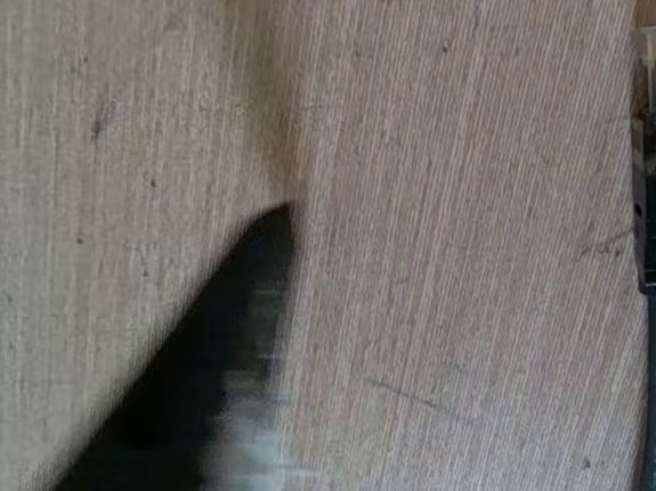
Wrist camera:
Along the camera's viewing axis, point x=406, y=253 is 12.9 cm out.
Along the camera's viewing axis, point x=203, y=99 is 12.7 cm out.
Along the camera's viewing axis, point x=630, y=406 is 13.0 cm out.
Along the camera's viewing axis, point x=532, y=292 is 12.6 cm out.
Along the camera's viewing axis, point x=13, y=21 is 13.0 cm out.
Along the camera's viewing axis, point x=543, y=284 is 12.6 cm out.
